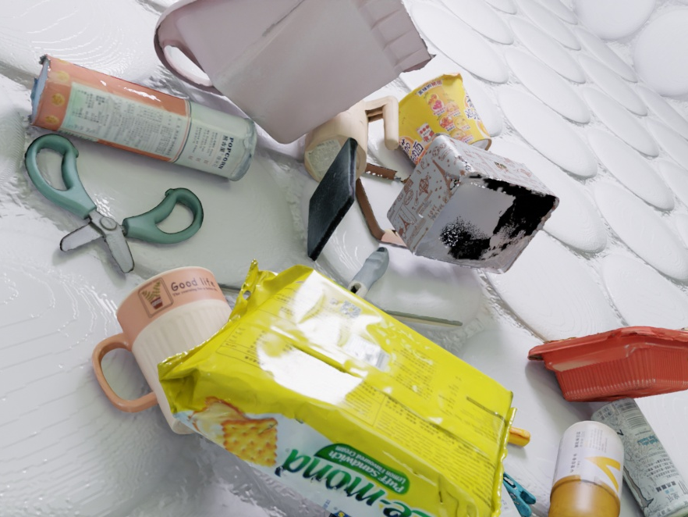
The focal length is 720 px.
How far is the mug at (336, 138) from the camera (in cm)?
90.7
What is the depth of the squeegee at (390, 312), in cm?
74.8
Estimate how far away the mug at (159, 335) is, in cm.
55.6
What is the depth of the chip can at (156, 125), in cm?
72.8
